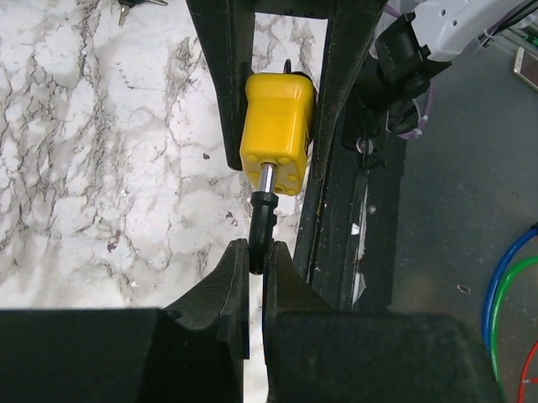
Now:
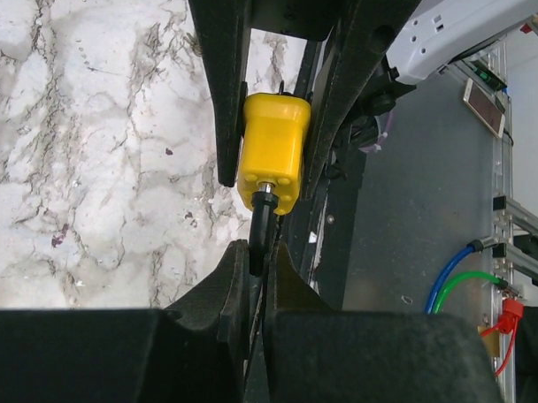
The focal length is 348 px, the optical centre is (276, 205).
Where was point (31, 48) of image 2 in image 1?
[79, 75]
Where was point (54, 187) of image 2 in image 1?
[106, 198]
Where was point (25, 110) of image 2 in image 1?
[77, 131]
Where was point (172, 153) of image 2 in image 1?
[209, 157]
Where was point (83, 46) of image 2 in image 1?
[123, 67]
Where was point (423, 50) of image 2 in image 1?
[454, 23]
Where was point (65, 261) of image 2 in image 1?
[120, 264]
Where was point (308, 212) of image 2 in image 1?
[348, 204]
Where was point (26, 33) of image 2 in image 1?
[74, 63]
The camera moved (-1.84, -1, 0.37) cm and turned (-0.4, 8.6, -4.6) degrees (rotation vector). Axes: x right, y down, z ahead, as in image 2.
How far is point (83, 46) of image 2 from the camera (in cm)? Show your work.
Same point in image 1: (123, 67)
Lens distortion: small
Corrected for the turn = (123, 67) rotated by (0.4, -8.6, 4.6) degrees = (68, 38)
Disparity in x = 68 − 83 = -15 px
Pixels from centre = 68 − 276 = -208 px
Depth = (focal length × move right − pixels from centre × move ahead) ÷ disparity = (348 × (-1.84) − (-208) × 0.37) ÷ (-15) = (-640.32 − (-76.96)) ÷ (-15) = -563.36 ÷ (-15) = 37.6 cm
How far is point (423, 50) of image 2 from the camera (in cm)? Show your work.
Same point in image 1: (454, 23)
Lens distortion: small
Corrected for the turn = (454, 23) rotated by (0.4, -8.6, 4.6) degrees = (406, 44)
Disparity in x = 406 − 423 = -17 px
Pixels from centre = 406 − 276 = 130 px
Depth = (focal length × move right − pixels from centre × move ahead) ÷ disparity = (348 × (-1.84) − 130 × 0.37) ÷ (-17) = (-640.32 − 48.1) ÷ (-17) = -688.42 ÷ (-17) = 40.5 cm
